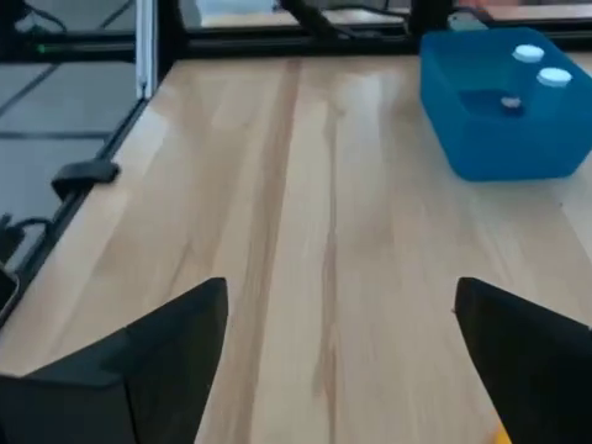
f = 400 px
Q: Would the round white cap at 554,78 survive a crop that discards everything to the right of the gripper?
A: No.
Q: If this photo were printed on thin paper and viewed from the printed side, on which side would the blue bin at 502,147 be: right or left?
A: Right.
